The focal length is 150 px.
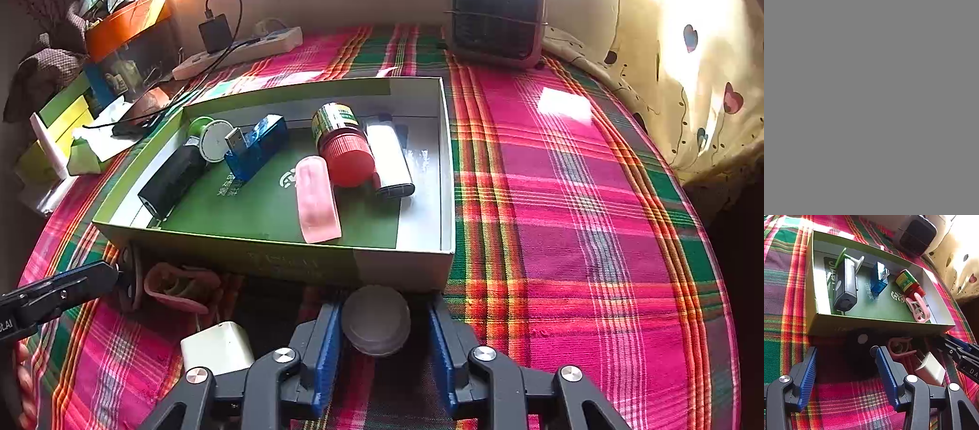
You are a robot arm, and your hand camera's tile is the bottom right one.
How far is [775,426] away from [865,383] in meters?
0.10

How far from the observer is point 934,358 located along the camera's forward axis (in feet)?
0.60

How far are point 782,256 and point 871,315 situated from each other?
145mm

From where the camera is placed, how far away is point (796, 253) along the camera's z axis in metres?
0.18

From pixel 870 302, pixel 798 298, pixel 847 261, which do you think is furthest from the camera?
pixel 870 302

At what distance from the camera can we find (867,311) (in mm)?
187

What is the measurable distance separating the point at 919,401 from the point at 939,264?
0.72 meters

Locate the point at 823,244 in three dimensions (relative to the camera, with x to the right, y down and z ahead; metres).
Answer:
(-0.069, -0.118, 0.193)

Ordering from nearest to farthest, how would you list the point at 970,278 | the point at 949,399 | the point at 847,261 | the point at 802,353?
the point at 949,399
the point at 802,353
the point at 847,261
the point at 970,278

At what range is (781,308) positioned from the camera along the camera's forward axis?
0.13m

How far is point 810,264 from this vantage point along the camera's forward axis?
138mm

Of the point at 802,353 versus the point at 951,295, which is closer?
the point at 802,353

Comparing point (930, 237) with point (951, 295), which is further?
point (951, 295)

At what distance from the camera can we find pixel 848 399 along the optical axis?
4.69 inches

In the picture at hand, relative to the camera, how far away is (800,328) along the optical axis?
0.13 meters

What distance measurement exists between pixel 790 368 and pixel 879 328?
9.2 centimetres

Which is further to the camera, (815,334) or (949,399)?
(815,334)

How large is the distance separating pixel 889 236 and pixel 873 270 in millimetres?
301

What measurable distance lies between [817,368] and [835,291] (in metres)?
0.09

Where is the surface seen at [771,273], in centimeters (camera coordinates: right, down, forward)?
(-11.6, -5.7, 13.9)

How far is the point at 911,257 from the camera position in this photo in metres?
0.44

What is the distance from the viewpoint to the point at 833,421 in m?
0.10

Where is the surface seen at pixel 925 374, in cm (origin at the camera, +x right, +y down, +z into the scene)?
(6.8, 6.4, 16.9)
